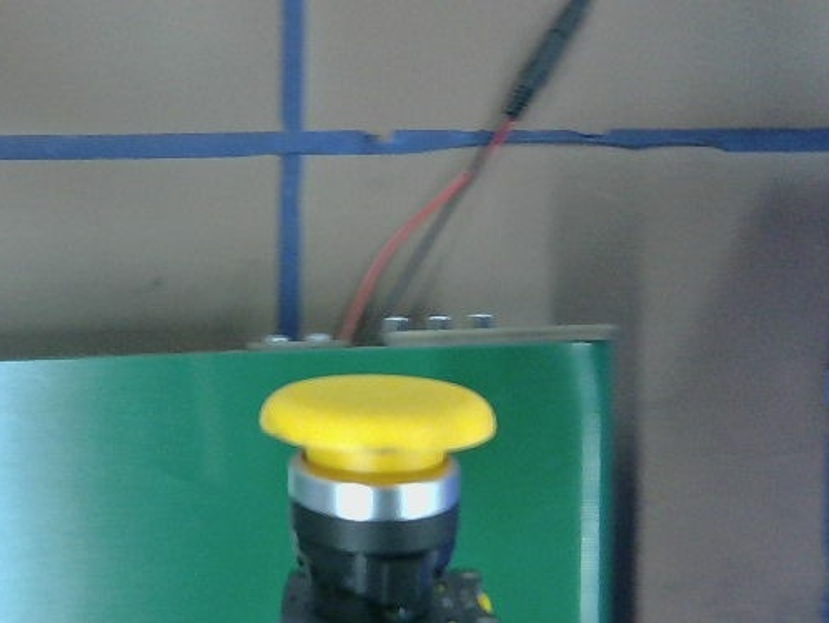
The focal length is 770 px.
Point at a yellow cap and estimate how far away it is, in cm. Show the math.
Position in the image: (373, 425)
Edges: (262, 425), (495, 425)
Span in pixels = 495 - 262 = 233 px
True span ~ 4.4 cm
Depth = focal length * true span / span in pixels = 770 * 4.4 / 233 = 14.5 cm
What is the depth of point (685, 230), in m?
0.35
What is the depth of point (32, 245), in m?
0.35
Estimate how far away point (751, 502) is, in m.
0.36
